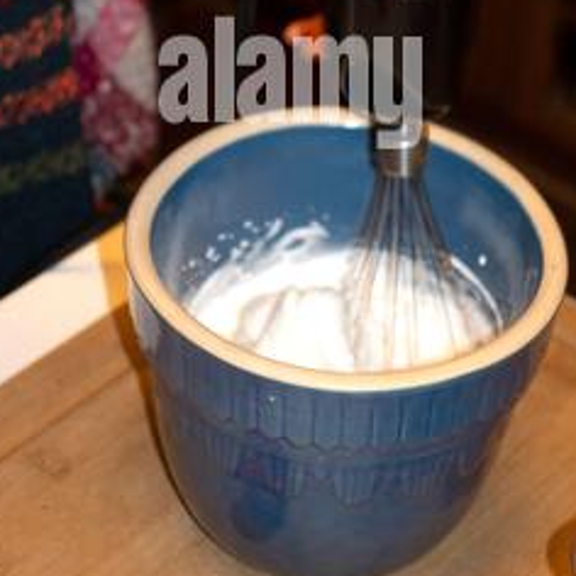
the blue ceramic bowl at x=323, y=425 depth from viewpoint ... 84.6 cm.
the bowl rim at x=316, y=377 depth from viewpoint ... 83.9 cm.
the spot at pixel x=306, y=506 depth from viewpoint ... 87.8 cm.
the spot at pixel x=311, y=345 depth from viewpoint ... 96.4 cm.
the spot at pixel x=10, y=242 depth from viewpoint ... 115.3 cm.
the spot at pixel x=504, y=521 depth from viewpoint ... 94.9 cm.
